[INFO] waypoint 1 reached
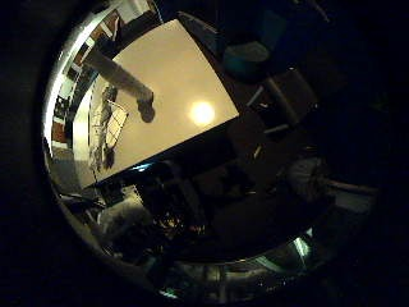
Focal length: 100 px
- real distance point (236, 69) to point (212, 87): 95.3 cm
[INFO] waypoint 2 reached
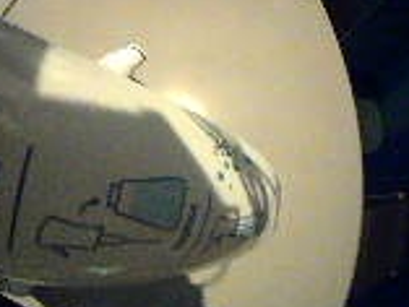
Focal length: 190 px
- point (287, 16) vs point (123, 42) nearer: point (123, 42)
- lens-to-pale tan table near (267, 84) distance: 32.0 cm
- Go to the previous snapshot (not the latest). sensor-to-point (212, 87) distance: 28.7 cm
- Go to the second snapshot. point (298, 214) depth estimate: 28.6 cm
